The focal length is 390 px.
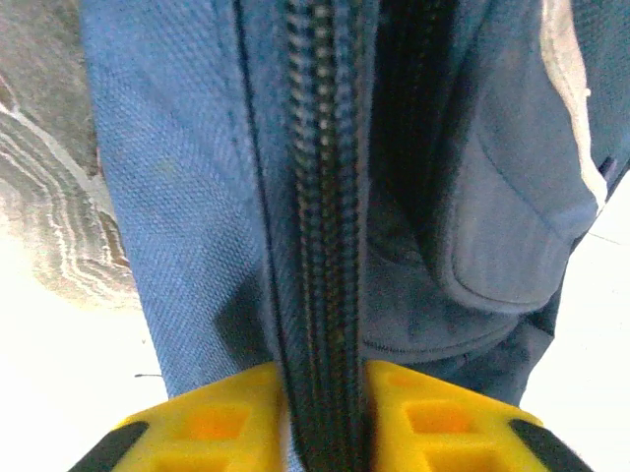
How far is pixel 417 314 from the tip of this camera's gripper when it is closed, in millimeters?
62

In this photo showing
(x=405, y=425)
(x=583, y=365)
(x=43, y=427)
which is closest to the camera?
(x=405, y=425)

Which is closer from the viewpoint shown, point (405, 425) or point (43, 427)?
point (405, 425)

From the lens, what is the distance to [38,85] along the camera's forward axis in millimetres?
80

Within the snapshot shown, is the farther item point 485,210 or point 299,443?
point 485,210

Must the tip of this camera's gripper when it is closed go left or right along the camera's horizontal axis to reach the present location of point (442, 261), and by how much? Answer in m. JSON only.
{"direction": "right", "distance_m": 0.038}

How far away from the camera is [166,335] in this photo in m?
0.100

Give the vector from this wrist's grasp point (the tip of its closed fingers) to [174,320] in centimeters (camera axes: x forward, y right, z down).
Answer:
(0.3, -3.7, -1.4)

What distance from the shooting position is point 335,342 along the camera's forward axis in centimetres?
6.7

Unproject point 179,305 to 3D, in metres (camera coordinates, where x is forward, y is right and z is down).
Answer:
(0.092, -0.034, 0.017)

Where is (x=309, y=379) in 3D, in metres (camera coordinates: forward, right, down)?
(0.070, -0.002, 0.026)

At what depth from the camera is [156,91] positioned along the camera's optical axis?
0.226 ft

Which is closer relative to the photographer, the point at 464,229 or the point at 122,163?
the point at 122,163

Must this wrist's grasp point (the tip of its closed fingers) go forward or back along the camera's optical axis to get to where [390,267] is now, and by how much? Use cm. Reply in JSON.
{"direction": "forward", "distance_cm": 3.4}

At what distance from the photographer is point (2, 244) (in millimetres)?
87

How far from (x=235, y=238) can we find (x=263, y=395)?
0.031 meters

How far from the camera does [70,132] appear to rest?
8.7 centimetres

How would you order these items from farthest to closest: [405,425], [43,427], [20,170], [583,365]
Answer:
[583,365] > [43,427] > [20,170] > [405,425]

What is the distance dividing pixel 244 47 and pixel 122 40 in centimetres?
2.9

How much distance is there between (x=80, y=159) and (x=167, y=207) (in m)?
0.030

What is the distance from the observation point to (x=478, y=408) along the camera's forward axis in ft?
0.215

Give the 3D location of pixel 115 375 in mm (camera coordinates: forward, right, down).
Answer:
(124, -66, 45)

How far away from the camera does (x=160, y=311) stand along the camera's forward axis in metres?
0.096

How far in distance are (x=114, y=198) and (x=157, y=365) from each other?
0.246 feet

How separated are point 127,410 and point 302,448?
8.9 centimetres

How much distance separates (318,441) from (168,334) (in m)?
0.048

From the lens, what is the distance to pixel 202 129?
6.8 centimetres
